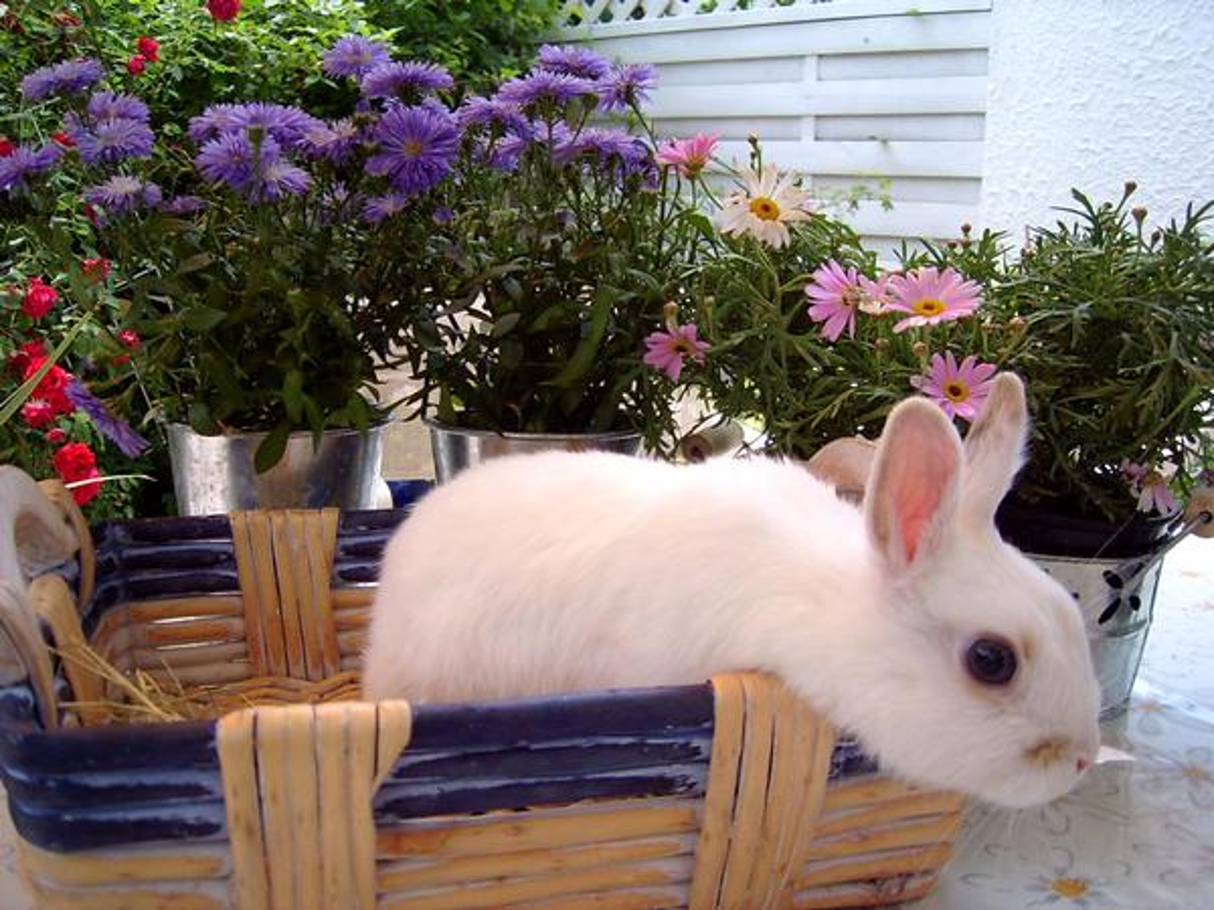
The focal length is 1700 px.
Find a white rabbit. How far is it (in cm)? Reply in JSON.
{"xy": [759, 599], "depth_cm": 63.0}
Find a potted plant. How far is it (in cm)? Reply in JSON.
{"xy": [949, 350], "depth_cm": 77.8}
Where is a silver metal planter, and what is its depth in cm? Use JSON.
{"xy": [284, 482], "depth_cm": 88.7}
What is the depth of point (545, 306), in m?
0.906
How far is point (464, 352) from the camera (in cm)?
91.1
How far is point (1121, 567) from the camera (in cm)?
75.8
